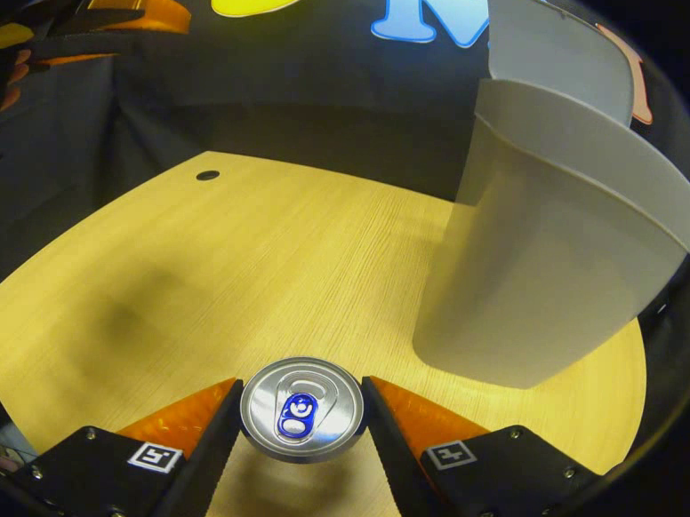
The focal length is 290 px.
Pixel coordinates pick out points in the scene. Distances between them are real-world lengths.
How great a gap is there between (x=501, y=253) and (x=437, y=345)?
0.141m

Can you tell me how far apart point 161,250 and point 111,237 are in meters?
0.168

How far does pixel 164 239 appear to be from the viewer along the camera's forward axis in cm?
41.2

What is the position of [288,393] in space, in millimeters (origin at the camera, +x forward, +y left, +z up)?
(119, 25, -73)

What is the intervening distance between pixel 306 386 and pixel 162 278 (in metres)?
0.337

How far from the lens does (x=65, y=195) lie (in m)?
0.654

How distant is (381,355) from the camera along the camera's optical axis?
296 millimetres

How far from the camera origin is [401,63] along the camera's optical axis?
0.375 meters

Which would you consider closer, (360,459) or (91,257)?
(360,459)

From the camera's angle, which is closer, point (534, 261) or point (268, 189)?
point (534, 261)

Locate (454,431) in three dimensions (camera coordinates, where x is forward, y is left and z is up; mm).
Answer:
(87, -48, -77)

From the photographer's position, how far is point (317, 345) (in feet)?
0.987

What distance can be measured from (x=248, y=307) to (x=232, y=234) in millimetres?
155

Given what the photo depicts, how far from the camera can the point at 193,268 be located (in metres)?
0.365

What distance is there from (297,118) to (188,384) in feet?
1.866

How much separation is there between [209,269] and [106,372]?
225mm

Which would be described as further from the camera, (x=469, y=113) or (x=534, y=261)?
(x=469, y=113)

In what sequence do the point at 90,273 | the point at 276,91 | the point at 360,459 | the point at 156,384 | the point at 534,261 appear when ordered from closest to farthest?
the point at 534,261, the point at 360,459, the point at 156,384, the point at 90,273, the point at 276,91

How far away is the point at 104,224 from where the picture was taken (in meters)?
0.452

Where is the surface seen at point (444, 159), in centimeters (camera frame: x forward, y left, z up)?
(49.1, -19.6, 21.3)

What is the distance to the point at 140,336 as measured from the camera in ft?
0.917

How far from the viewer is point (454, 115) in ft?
1.368

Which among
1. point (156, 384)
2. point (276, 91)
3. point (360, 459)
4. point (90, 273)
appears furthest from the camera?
point (276, 91)
